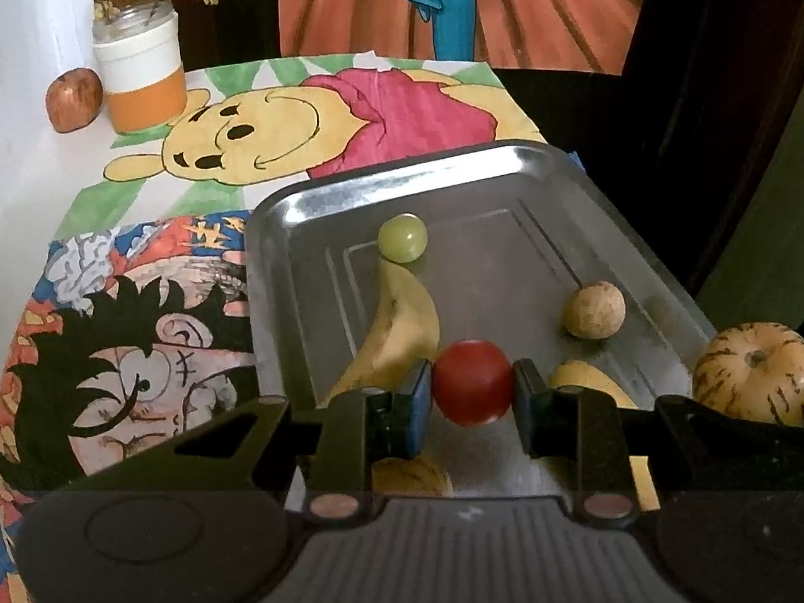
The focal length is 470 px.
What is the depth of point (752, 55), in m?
0.620
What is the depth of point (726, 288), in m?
0.773
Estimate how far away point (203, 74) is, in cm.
40.7
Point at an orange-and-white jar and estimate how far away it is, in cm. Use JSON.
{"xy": [141, 73], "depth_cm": 29.7}
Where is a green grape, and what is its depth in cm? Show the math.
Pixel: (402, 237)
Edges: (378, 250), (426, 229)
Size in pixels = √((426 - 378)² + (250 - 229)²) = 52 px
Physical size ≈ 2.7 cm
Distance = focal length × physical size / size in pixels = 470 × 2.7 / 52 = 24.4 cm
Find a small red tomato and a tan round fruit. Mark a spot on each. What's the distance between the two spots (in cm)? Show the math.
Small red tomato: at (472, 389), depth ≈ 14.2 cm
Tan round fruit: at (593, 309), depth ≈ 20.5 cm
Difference in the image plane ≈ 5.8 cm
Depth difference = 20.5 - 14.2 = 6.3 cm
Distance = √(difference in the image plane² + depth difference²) = √(5.8² + 6.3²) = 8.6 cm
